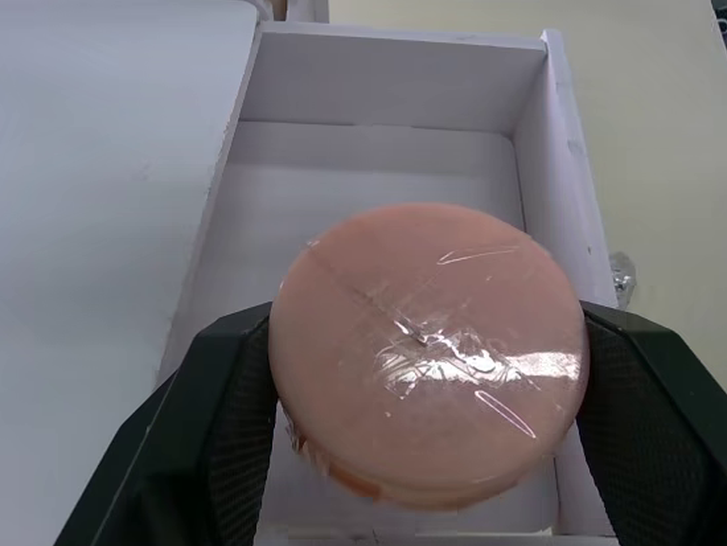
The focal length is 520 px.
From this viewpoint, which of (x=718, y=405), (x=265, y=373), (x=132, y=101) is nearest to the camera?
(x=718, y=405)

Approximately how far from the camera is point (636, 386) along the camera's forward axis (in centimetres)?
7.4

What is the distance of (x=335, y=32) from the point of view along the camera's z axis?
0.488 ft

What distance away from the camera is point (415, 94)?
6.54 inches

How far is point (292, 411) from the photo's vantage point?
83mm

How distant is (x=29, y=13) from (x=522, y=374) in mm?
154

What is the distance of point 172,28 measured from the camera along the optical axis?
0.454 feet

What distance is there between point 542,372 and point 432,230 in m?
0.032

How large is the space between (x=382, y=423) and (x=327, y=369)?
0.012 metres

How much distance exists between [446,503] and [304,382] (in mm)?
28

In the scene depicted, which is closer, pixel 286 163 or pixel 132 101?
pixel 132 101

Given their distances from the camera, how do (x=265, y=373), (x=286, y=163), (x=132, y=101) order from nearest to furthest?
(x=265, y=373) < (x=132, y=101) < (x=286, y=163)

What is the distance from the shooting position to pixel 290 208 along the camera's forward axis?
0.165 meters

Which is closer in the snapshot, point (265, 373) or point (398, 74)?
point (265, 373)

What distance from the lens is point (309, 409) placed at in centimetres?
8.2

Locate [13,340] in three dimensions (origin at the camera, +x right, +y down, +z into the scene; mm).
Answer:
(-67, 13, 100)

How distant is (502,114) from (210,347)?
13.0 cm

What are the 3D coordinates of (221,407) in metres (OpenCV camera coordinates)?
(-0.019, 0.018, 0.070)

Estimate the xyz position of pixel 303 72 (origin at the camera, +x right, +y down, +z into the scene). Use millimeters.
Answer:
(-18, -62, 159)

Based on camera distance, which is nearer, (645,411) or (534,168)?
(645,411)

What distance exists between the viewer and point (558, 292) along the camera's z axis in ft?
0.303

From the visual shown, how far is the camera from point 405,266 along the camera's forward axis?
95 mm

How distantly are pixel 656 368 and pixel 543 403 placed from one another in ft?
0.057
